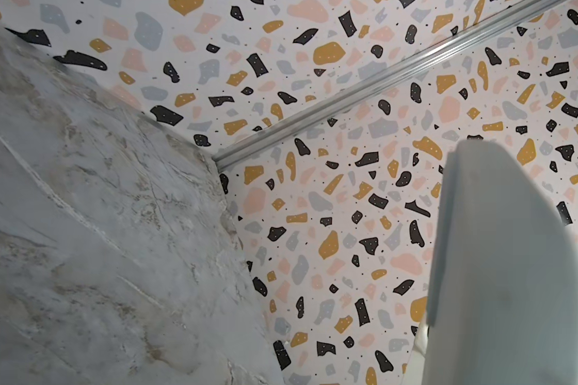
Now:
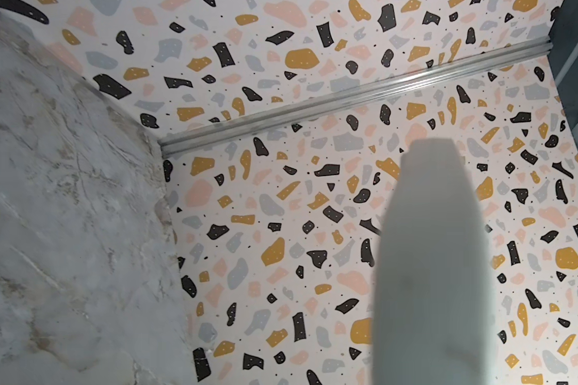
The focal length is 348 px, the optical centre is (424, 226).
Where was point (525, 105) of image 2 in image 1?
[561, 54]
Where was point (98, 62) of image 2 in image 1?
[152, 95]
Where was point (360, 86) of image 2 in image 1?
[388, 69]
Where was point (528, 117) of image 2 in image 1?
[566, 67]
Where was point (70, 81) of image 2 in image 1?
[133, 118]
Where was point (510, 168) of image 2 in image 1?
[551, 125]
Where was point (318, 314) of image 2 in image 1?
[378, 298]
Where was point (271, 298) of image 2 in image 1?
[333, 288]
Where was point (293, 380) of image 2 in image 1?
[364, 361]
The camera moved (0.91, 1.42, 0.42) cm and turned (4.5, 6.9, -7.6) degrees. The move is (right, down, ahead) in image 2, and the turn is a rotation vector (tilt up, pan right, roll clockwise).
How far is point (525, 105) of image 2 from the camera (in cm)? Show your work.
In image 1: (561, 54)
Lens distortion: small, but non-square pixels can throw off triangulation
Depth ≈ 88.7 cm
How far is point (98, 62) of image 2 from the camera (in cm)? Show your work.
In image 1: (152, 95)
Lens distortion: small, but non-square pixels can throw off triangulation
Depth ≈ 55.0 cm
